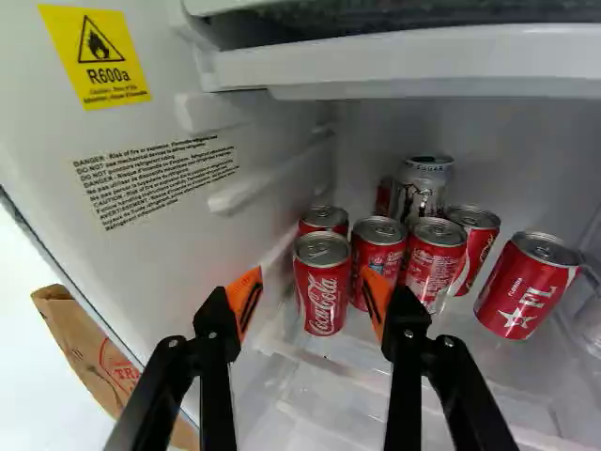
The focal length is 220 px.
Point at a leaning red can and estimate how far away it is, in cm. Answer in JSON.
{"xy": [523, 289], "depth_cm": 20.2}
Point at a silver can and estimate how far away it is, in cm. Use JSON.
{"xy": [425, 193], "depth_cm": 25.4}
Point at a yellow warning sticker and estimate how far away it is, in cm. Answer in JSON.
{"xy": [97, 56], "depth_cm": 8.3}
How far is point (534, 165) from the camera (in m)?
0.297
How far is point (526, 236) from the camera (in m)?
0.214
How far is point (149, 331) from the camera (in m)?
0.127
